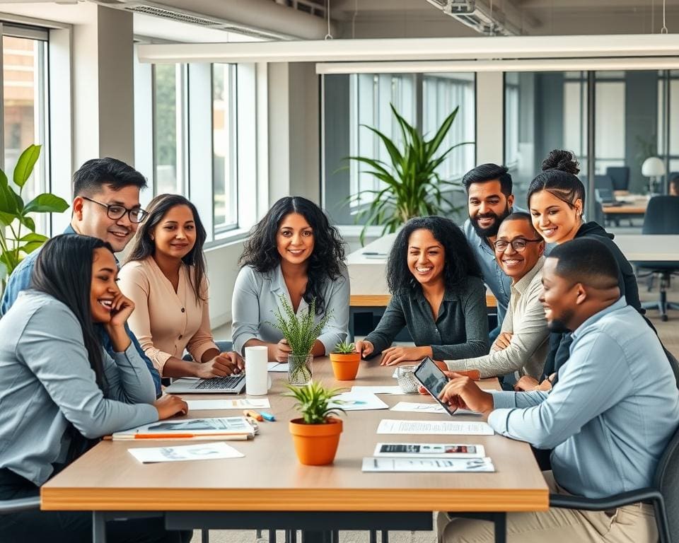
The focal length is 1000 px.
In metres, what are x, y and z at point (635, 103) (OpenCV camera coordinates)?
(3.01, -1.71, 10.12)

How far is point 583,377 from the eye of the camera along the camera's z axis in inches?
91.5

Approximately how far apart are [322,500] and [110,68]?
4.56 meters

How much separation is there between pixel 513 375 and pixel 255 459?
1.95 meters

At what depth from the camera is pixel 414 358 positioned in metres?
3.51

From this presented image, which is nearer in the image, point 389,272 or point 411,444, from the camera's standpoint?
point 411,444

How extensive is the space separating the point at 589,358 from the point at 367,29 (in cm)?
851

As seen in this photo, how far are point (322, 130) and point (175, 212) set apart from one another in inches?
281

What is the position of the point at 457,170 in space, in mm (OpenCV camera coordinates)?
(1267, -1078, 10648)

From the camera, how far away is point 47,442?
8.03ft

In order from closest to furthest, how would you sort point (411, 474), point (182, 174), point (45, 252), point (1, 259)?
point (411, 474) → point (45, 252) → point (1, 259) → point (182, 174)

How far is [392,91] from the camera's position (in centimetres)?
1055

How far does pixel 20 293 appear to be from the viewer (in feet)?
8.34

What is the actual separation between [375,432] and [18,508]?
2.87 ft

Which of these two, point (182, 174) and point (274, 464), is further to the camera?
point (182, 174)

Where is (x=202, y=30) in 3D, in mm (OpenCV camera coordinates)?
(-1069, -1887, 7777)

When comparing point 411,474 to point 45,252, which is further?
point 45,252

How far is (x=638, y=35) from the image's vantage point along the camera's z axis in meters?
4.95

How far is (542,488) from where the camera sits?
6.73ft

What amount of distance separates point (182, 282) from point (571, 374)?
1830 millimetres

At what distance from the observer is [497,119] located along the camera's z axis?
33.7ft

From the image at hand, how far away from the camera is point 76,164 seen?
5.99 meters

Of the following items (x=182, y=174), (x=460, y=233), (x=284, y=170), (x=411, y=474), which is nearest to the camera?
(x=411, y=474)
